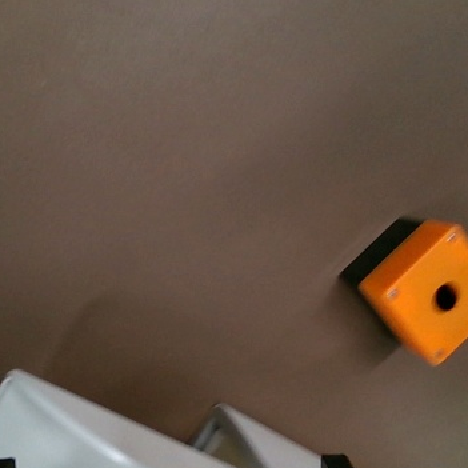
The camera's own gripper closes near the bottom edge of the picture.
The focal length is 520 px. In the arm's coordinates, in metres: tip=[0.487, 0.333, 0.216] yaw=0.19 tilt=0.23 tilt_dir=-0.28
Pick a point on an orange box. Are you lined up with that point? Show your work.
Orange box: pixel (432, 288)
Spot straight below the gripper: (123, 295)
Offset right in the picture: about 0.211 m
Offset up in the picture: about 0.005 m
Picture right, in the arm's axes = (cos(yaw), sin(yaw)) = (cos(0.19), sin(0.19)) = (0.982, 0.189)
Picture up, in the arm's axes = (-sin(yaw), cos(yaw)) = (-0.189, 0.982)
Move = offset right * picture right + offset up * picture up = 0.211 * (0.982, 0.189) + 0.005 * (-0.189, 0.982) = (0.206, 0.045) m
New position = tip + move = (0.487, 0.333) + (0.206, 0.045) = (0.693, 0.378) m
Distance to move = sqrt(0.206^2 + 0.045^2) = 0.211 m
Lined up (within 0.02 m)? 0.211 >= 0.02, so no
